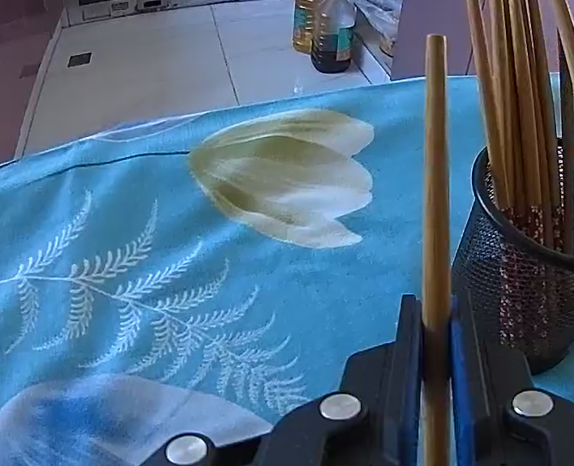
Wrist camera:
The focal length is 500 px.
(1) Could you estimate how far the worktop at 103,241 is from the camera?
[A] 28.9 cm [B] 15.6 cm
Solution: A
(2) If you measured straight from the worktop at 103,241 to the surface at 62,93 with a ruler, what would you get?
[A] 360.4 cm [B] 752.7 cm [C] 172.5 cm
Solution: C
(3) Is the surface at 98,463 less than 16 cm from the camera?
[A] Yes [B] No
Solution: B
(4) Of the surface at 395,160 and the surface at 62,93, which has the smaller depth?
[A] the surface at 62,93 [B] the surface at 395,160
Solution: B
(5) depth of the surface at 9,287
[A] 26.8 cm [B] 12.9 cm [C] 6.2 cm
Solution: A
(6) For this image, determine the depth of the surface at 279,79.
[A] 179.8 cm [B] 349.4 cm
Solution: A
